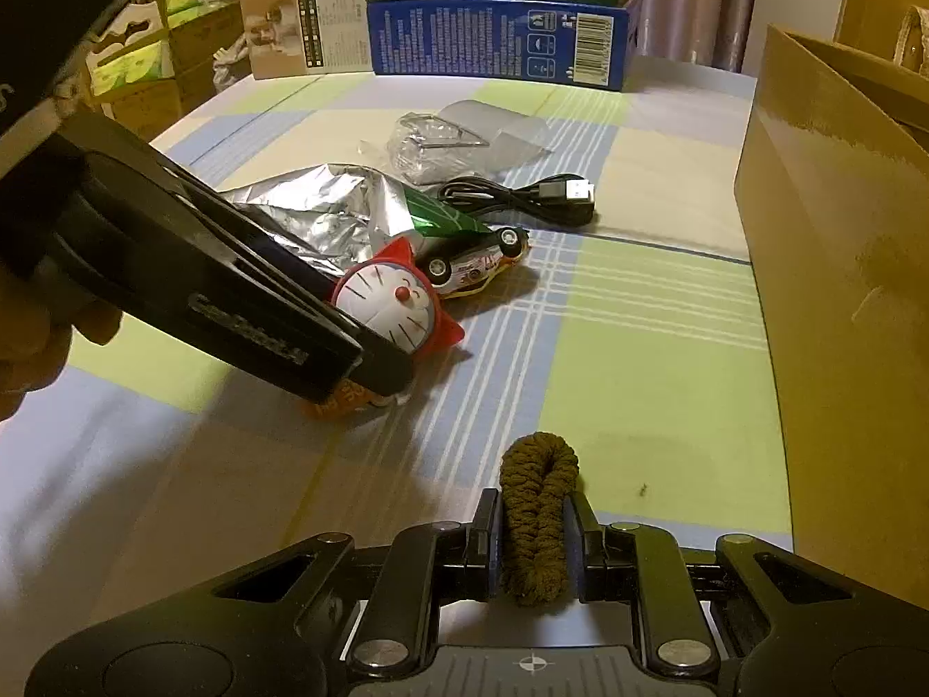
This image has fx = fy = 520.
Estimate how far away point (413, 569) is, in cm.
7.8
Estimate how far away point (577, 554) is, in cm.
10.4
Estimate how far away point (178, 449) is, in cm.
18.2
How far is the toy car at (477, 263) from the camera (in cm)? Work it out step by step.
True size ~ 2.5 cm
Edges: (468, 235), (485, 286)
Size in pixels = sqrt((485 - 468)**2 + (286 - 235)**2) = 54 px
Depth = focal length * true size / size in pixels = 520 * 2.5 / 54 = 24.1 cm
